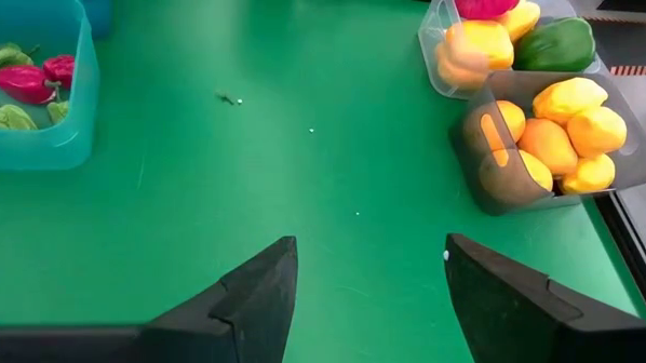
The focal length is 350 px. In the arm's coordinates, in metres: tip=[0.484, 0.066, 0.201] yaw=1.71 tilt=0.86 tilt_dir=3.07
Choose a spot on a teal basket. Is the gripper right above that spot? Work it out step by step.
Teal basket: at (29, 23)
Spot straight below the gripper: (287, 328)
Error right in the image ≈ -0.232 m
Error up in the image ≈ 0.219 m
Image right, in the arm's axes = (cos(yaw), sin(yaw)) = (cos(1.71), sin(1.71)) = (-0.139, 0.990)
Image up, in the arm's axes = (-sin(yaw), cos(yaw)) = (-0.990, -0.139)
Move = error right * image right + error up * image up = -0.232 * (-0.139, 0.990) + 0.219 * (-0.990, -0.139) = (-0.185, -0.260) m
Target = tip + move = (0.484, 0.066) + (-0.185, -0.260) = (0.299, -0.194) m
Length of the move = sqrt((-0.185)^2 + (-0.260)^2) = 0.319 m
Lined up (within 0.02 m)? 0.319 >= 0.02, so no
